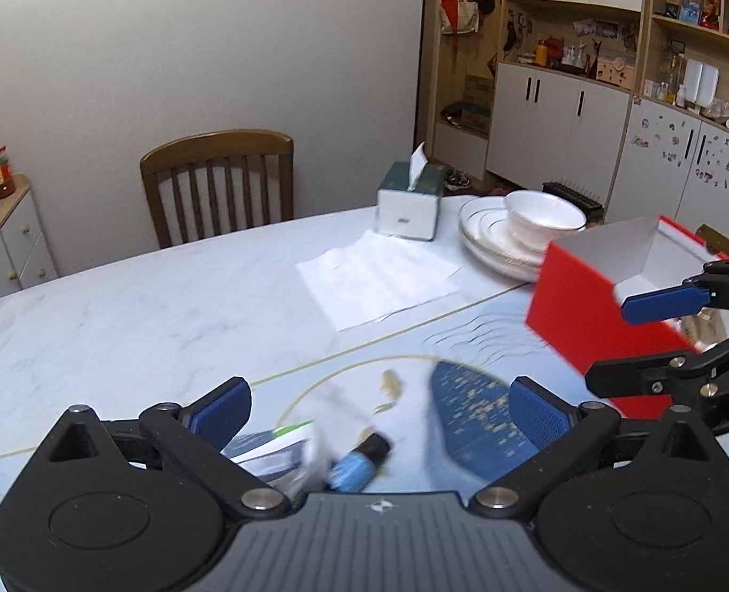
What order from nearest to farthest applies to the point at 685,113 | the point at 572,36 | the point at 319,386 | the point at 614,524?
the point at 614,524, the point at 319,386, the point at 685,113, the point at 572,36

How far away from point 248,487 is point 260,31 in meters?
1.223

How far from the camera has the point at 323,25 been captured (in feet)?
3.338

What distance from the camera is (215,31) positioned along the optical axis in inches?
35.02

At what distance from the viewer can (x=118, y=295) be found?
1.510 ft

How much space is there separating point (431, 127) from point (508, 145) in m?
0.857

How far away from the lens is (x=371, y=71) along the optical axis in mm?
1179

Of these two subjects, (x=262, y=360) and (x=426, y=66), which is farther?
(x=426, y=66)

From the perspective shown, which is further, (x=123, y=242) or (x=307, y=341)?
(x=123, y=242)

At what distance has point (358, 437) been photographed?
31.8 centimetres

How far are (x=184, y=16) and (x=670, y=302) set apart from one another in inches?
47.42

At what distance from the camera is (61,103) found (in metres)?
0.769

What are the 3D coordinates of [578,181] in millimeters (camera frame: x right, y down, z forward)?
(1233, -662, 2016)

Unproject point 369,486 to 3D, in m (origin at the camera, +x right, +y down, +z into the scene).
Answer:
(0.003, 0.145, 0.281)

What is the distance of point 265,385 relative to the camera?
0.360 m

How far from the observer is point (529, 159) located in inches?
90.45

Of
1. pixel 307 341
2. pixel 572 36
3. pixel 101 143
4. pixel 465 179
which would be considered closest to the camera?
pixel 307 341

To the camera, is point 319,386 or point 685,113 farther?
point 685,113

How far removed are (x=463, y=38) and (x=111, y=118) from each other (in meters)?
2.645

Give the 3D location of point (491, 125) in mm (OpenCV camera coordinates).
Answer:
(876, -1184, 2508)

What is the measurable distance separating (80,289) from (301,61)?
943 millimetres

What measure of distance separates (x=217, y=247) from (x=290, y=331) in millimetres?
225

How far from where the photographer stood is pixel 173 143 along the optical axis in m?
0.978
